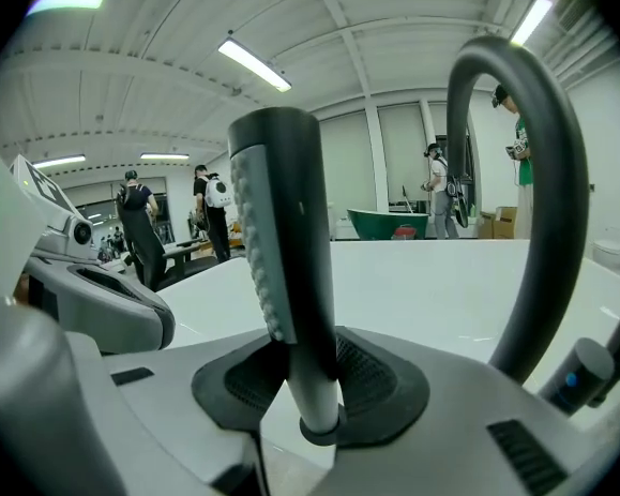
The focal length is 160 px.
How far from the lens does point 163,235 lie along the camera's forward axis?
408.8 cm

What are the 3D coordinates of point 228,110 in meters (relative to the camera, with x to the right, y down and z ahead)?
(-1.574, -2.629, 2.367)

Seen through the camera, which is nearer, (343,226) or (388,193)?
(388,193)

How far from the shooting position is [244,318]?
0.288 meters

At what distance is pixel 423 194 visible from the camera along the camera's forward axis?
250.4 cm

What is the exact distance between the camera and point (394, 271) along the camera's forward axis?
42.7 cm

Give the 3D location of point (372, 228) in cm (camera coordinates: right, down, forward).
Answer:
(91.5, -28.5, 228.3)

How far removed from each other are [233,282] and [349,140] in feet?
10.812

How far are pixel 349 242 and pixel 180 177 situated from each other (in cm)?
596.0

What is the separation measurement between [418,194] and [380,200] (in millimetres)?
727

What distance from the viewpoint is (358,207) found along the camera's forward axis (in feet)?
10.046

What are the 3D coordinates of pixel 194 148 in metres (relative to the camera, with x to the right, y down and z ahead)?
(-2.853, -2.447, 3.124)

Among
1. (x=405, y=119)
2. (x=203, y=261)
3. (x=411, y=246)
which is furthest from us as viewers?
(x=405, y=119)

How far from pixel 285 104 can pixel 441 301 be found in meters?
3.792

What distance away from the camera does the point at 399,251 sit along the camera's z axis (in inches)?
22.31

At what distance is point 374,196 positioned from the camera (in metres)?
2.877

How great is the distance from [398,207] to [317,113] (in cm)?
249.4

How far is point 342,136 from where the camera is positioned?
2760 millimetres

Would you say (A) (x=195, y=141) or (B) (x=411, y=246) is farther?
(A) (x=195, y=141)

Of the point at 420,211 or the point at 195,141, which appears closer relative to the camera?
the point at 420,211

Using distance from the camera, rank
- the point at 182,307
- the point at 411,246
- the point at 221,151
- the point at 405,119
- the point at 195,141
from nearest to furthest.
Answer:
1. the point at 182,307
2. the point at 411,246
3. the point at 405,119
4. the point at 195,141
5. the point at 221,151

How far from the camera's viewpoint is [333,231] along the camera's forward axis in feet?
10.418

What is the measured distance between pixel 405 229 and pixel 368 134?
2.118 meters
